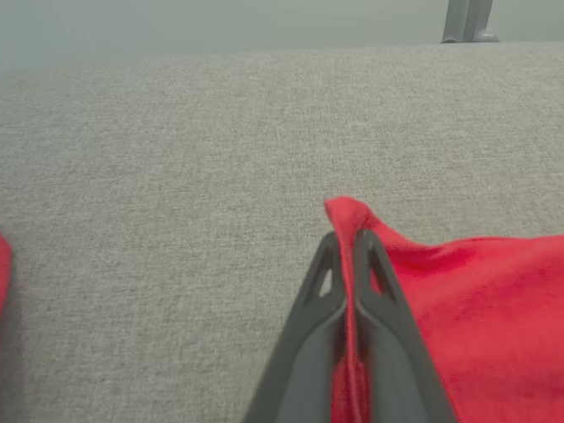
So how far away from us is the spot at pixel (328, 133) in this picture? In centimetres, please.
Its depth is about 20.5 centimetres.
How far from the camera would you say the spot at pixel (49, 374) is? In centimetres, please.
It's roughly 13.4 centimetres from the lens.
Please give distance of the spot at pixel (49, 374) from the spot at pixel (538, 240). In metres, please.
Around 0.168 metres.
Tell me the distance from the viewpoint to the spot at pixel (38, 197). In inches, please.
Its depth is about 7.6 inches.
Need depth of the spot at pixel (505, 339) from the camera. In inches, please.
About 4.7 inches from the camera.
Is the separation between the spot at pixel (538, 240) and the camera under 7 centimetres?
No.
